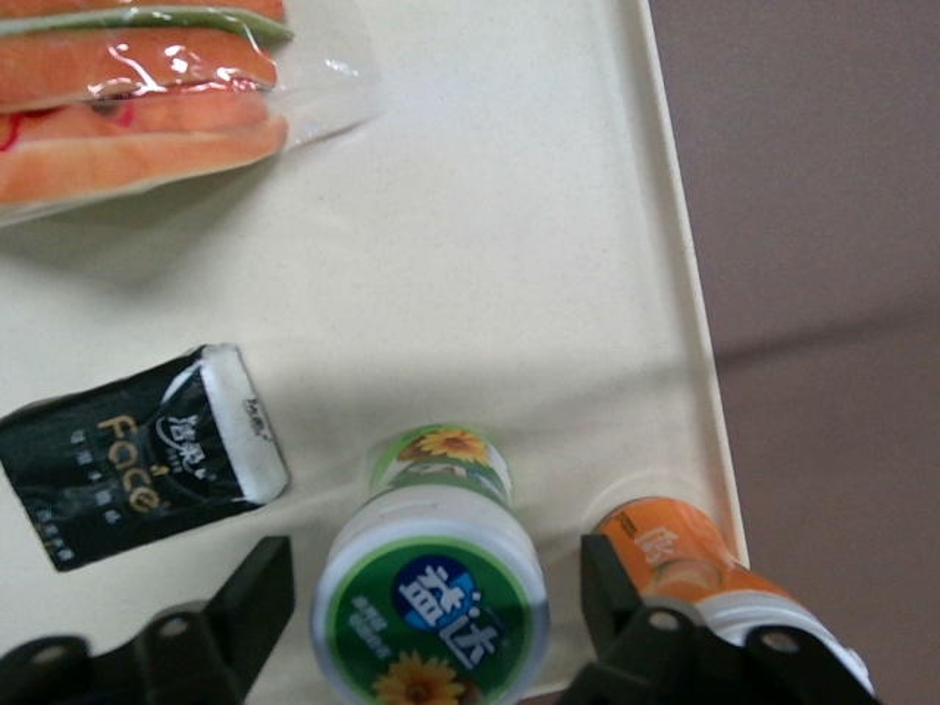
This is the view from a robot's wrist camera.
small orange bottle pixel: (691,564)
small green gum bottle (x, y): (429,589)
